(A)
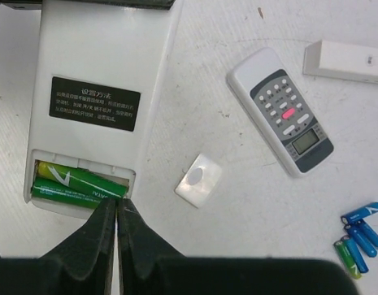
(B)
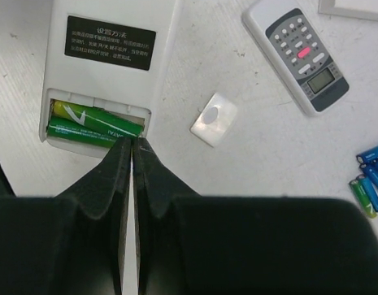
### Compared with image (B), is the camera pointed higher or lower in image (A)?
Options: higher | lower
higher

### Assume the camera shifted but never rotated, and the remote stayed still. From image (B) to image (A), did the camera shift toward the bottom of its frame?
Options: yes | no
no

